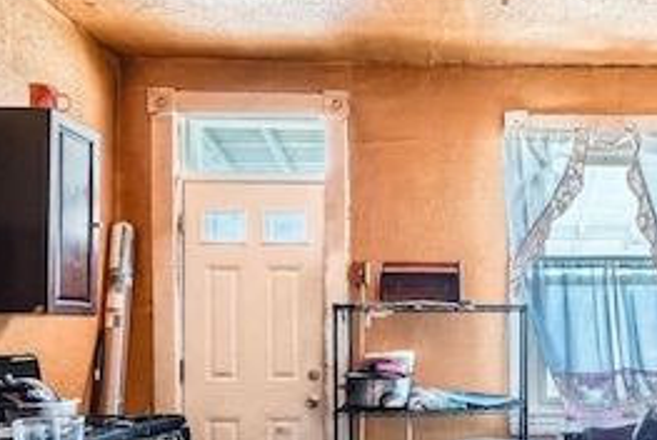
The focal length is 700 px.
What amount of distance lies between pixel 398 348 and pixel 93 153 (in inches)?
65.1

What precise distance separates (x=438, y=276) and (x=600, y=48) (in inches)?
56.3

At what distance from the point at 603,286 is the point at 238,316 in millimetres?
1947

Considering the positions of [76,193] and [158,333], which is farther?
[158,333]

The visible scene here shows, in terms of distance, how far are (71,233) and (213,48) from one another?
1.35 meters

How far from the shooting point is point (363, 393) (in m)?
3.36

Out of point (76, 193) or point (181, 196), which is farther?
point (181, 196)

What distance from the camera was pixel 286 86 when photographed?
160 inches

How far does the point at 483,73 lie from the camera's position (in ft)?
12.7

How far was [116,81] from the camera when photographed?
4.22 metres

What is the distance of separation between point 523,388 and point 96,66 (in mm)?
2651

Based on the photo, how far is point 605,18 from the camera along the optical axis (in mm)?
3222

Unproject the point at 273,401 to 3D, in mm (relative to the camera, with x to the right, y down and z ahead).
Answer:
(-272, 973, 3814)

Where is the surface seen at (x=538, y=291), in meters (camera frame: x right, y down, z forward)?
(1.10, 0.37, 3.56)

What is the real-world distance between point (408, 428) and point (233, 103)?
195 cm

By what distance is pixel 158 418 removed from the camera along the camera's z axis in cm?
315

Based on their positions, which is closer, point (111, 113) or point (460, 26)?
point (460, 26)

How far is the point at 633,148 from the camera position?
11.7ft

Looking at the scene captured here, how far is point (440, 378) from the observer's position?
12.0ft

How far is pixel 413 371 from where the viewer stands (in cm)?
362

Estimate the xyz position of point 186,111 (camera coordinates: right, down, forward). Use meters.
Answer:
(-0.68, -0.53, 4.14)
